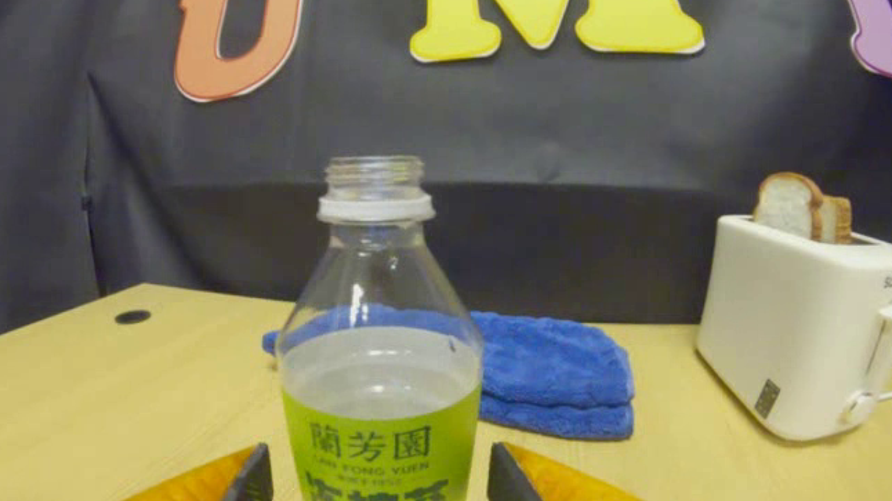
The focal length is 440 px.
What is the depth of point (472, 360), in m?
0.117
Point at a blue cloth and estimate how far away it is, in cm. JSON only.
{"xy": [557, 380], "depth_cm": 30.4}
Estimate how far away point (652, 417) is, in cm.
28.2
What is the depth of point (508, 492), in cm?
12.0
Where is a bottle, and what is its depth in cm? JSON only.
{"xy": [379, 338], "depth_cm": 11.0}
